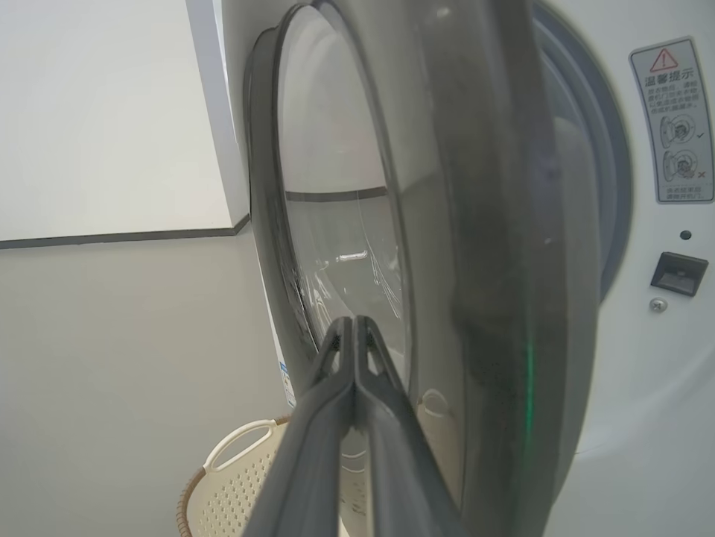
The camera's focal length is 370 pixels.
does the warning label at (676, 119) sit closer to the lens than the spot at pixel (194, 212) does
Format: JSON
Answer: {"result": true}
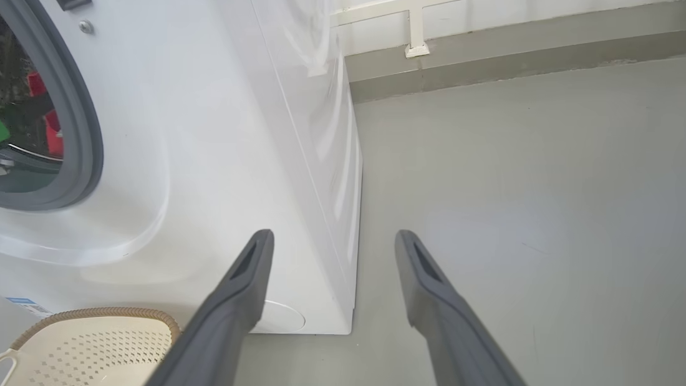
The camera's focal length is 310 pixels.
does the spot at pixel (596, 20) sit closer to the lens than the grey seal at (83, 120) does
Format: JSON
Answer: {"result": false}
